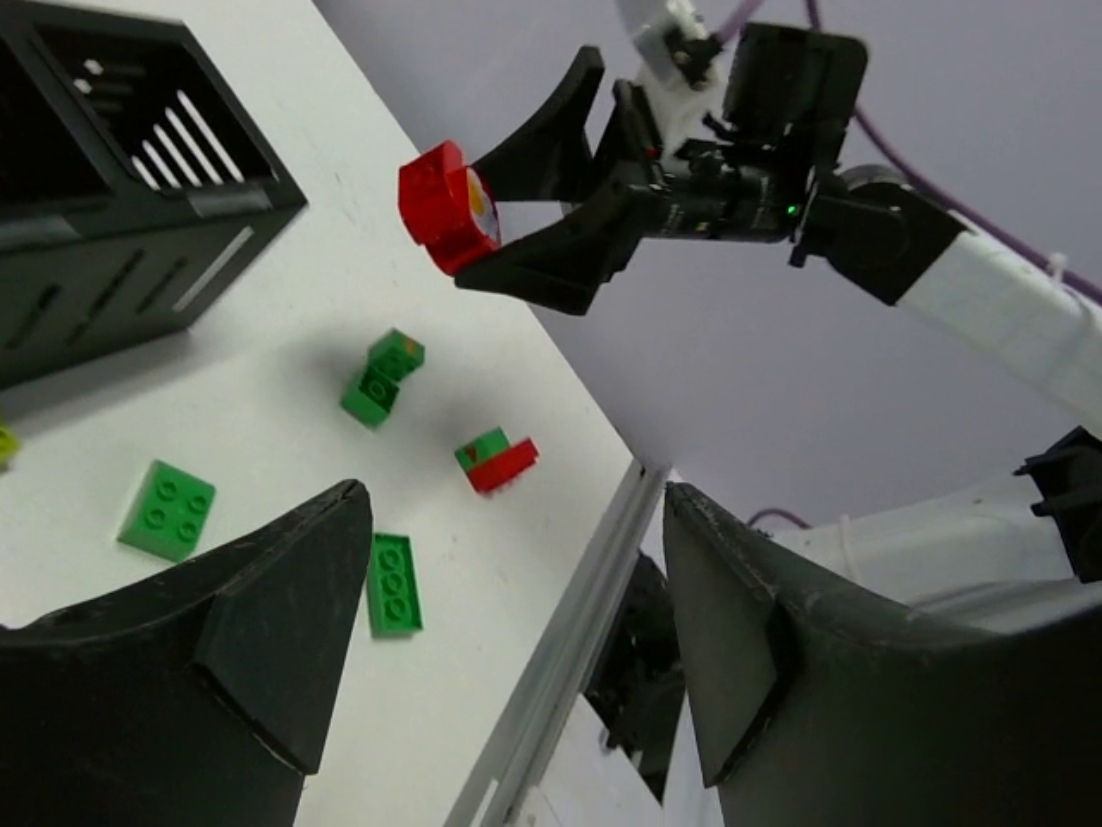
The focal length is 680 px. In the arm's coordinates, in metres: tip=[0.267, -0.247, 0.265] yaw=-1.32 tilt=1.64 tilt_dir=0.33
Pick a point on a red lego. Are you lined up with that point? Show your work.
Red lego: at (445, 205)
Going straight down, the gripper lands at: (60, 759)
Gap right in the image ≈ 0.009 m
Gap up in the image ≈ 0.237 m
Image right, in the arm's axes = (cos(yaw), sin(yaw)) = (cos(-1.32), sin(-1.32)) = (0.248, -0.969)
Image up, in the arm's axes = (-sin(yaw), cos(yaw)) = (0.969, 0.248)
Move = gap right · image right + gap up · image up = 0.009 · (0.248, -0.969) + 0.237 · (0.969, 0.248) = (0.232, 0.050) m
Target = tip + move = (0.267, -0.247) + (0.232, 0.050) = (0.499, -0.197) m
Length of the move = √(0.232² + 0.050²) = 0.237 m
Lined up (within 0.02 m)? 0.237 ≥ 0.02, so no
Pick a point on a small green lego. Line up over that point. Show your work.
Small green lego: at (174, 500)
Going straight down, the gripper lands at: (60, 759)
Gap right in the image ≈ -0.010 m (measured in the arm's xy plane; from this camera angle, the point appears right of the landing spot)
Gap up in the image ≈ 0.116 m
Image right, in the arm's axes = (cos(yaw), sin(yaw)) = (cos(-1.32), sin(-1.32)) = (0.248, -0.969)
Image up, in the arm's axes = (-sin(yaw), cos(yaw)) = (0.969, 0.248)
Move = gap right · image right + gap up · image up = -0.010 · (0.248, -0.969) + 0.116 · (0.969, 0.248) = (0.110, 0.038) m
Target = tip + move = (0.267, -0.247) + (0.110, 0.038) = (0.377, -0.209) m
Length of the move = √(0.110² + 0.038²) = 0.116 m
Lined up before the move (within 0.02 m)? 0.116 ≥ 0.02, so no
